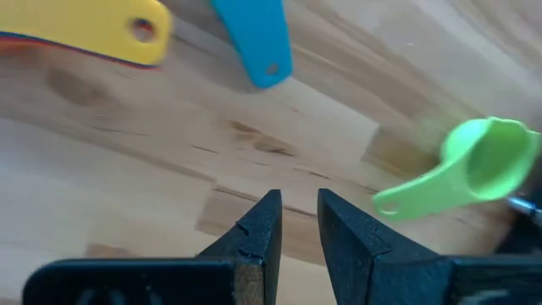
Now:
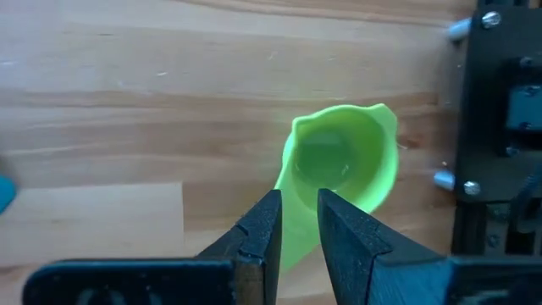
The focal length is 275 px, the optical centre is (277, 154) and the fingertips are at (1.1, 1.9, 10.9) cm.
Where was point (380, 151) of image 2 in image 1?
[513, 162]
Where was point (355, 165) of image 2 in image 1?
[488, 161]
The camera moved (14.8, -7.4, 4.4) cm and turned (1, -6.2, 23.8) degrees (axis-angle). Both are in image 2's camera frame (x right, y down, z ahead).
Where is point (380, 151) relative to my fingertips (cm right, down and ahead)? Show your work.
Same point in image 1: (513, 162)
Lens distortion: small
With the camera's turn undone = (513, 162) rotated by (-1, 6.2, -23.8) degrees = (550, 55)
Shift in x = 550 − 380 = 170 px
Pixels from centre = 550 − 277 = 273 px
Depth = (focal length × move right − pixels from centre × move ahead) ÷ shift = (275 × 14.8 − 273 × 4.4) ÷ 170 = (4070 − 1201.2) ÷ 170 = 2868.8 ÷ 170 = 16.9 cm
Right of the camera = (x − centre x) × depth ÷ focal length = (380 − 277) × 16.9 ÷ 275 = 6.3 cm
Down from the camera = (y − centre y) × depth ÷ focal length = (151 − 154) × 16.9 ÷ 275 = -0.2 cm
From the fingertips = (right, down, depth) − fingertips = (6.3, -0.2, 16.9) − (1.1, 1.9, 10.9) = (5.2, -2.1, 6.0) cm
Between the fingers? no
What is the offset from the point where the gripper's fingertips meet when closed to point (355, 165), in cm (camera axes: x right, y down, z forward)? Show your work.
Same point in image 1: (488, 161)
Lens distortion: small
With the camera's turn undone = (488, 161) rotated by (-1, 6.2, -23.8) degrees = (522, 66)
Shift in x = 522 − 355 = 167 px
Pixels from centre = 522 − 277 = 245 px
Depth = (focal length × move right − pixels from centre × move ahead) ÷ shift = (275 × 14.8 − 245 × 4.4) ÷ 167 = (4070 − 1078) ÷ 167 = 2992 ÷ 167 = 17.9 cm
Right of the camera = (x − centre x) × depth ÷ focal length = (355 − 277) × 17.9 ÷ 275 = 5.1 cm
Down from the camera = (y − centre y) × depth ÷ focal length = (165 − 154) × 17.9 ÷ 275 = 0.7 cm
From the fingertips = (right, down, depth) − fingertips = (5.1, 0.7, 17.9) − (1.1, 1.9, 10.9) = (4.0, -1.2, 7.0) cm
Between the fingers? no
